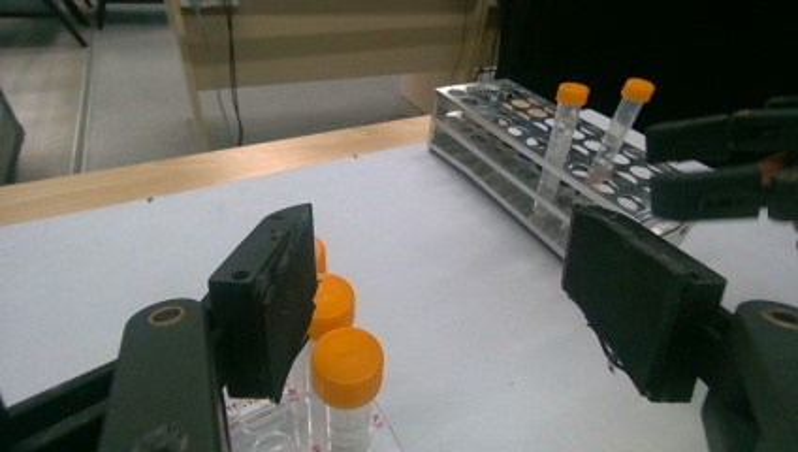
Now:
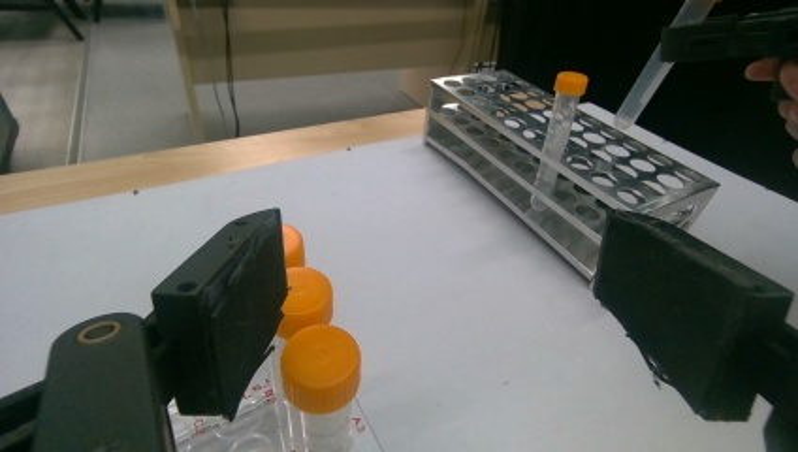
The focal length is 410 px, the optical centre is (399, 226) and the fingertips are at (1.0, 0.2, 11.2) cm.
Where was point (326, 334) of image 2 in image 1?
[351, 335]
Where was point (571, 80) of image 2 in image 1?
[572, 90]
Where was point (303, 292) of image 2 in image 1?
[328, 297]
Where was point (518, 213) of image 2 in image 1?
[522, 219]
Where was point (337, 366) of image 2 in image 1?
[363, 364]
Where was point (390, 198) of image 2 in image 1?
[397, 205]
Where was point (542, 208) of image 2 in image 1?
[545, 213]
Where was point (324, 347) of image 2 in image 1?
[350, 347]
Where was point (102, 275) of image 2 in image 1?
[121, 282]
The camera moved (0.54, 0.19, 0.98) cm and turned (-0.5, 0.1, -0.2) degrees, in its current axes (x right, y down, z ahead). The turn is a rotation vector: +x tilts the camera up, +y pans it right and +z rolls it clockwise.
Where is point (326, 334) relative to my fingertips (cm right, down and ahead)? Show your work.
In image 1: (351, 335)
Lens distortion: small
With the camera's turn undone = (351, 335) rotated by (0.5, -0.1, 0.2) degrees = (350, 331)
Shift in x = 350 - 326 = 24 px
Pixels from centre = 350 - 399 = -49 px
Depth = (focal length * move right - pixels from centre * move ahead) / shift = (410 * 0.54 - (-49) * 0.98) / 24 = (221.4 - (-48.02)) / 24 = 269.42 / 24 = 11.2 cm
Right of the camera = (x - centre x) * depth / focal length = (326 - 399) * 11.2 / 410 = -2.0 cm
Down from the camera = (y - centre y) * depth / focal length = (334 - 226) * 11.2 / 410 = 3.0 cm
Offset = (right, down, depth) - fingertips = (-2.0, 3.0, 11.2) - (1.0, 0.2, 11.2) = (-3.0, 2.8, 0.0) cm
If I closed now, would that point be between the fingertips? no
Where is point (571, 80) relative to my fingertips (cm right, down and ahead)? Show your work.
In image 1: (572, 90)
Lens distortion: small
With the camera's turn undone = (572, 90) rotated by (0.5, -0.1, 0.2) degrees = (572, 87)
Shift in y = 87 - 80 = 7 px, too small to triangulate
Depth ~ 28.2 cm
Right of the camera = (x - centre x) * depth / focal length = (571 - 399) * 28.2 / 410 = 11.8 cm
Down from the camera = (y - centre y) * depth / focal length = (80 - 226) * 28.2 / 410 = -10.0 cm
Offset = (right, down, depth) - fingertips = (11.8, -10.0, 28.2) - (1.0, 0.2, 11.2) = (10.8, -10.2, 17.0) cm
If I closed now, would that point be between the fingertips? no
